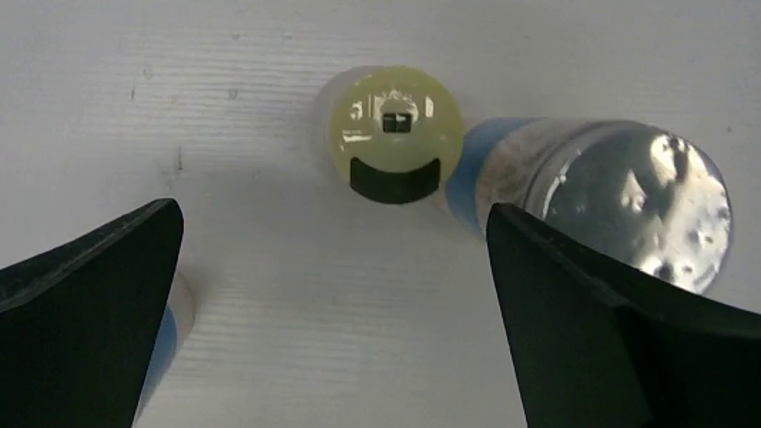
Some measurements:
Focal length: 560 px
### How far is the lid seen at [396, 129] to the bottle seen at [627, 189]? Give it in mm. Reply in plain English.
Estimated: 72 millimetres.

### Edge to edge, how wide is the lid seen at [396, 129]? Give it in mm. Reply in plain English.
Best guess: 45 millimetres.

### what depth is the bottle seen at [627, 189] at
Give it in mm. Reply in plain English.
Around 150 millimetres.

### Guess how far the lid seen at [396, 129] is from the lens. Give it in mm. Reply in plain English.
186 millimetres or so.

